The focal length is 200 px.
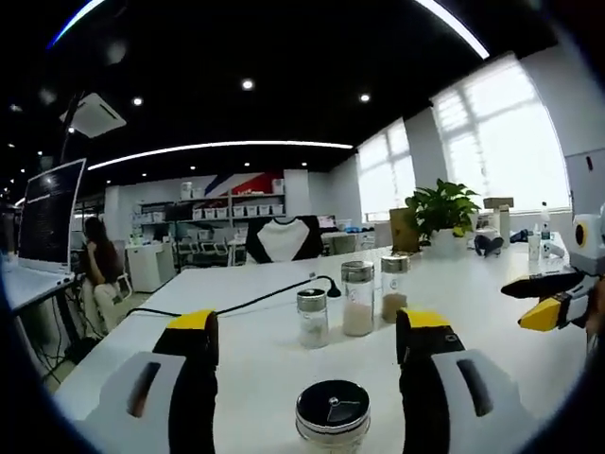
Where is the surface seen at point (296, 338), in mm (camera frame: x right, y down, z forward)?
(-21, 193, 300)

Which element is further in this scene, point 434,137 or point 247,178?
point 247,178

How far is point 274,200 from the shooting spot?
17.007 ft

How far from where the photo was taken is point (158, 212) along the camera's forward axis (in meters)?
4.12

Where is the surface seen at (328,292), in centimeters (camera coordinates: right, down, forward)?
(5.1, 17.6, 49.3)

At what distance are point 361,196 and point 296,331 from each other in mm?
4305

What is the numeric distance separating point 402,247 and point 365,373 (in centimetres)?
96.2

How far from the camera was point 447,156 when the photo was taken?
2.10 m

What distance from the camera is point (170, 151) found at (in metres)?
3.58

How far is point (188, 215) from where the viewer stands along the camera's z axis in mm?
3212

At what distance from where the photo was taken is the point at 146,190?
409.1 centimetres

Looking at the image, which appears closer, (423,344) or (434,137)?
(423,344)

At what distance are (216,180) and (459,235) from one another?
18.325 feet

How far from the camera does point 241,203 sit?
496.6 centimetres

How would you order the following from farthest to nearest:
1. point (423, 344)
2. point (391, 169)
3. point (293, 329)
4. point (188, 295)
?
point (391, 169) → point (188, 295) → point (293, 329) → point (423, 344)

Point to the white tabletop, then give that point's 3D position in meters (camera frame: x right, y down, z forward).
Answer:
(283, 359), at (-0.037, 0.195, 0.238)

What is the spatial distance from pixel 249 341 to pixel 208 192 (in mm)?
5471

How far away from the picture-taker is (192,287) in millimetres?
580
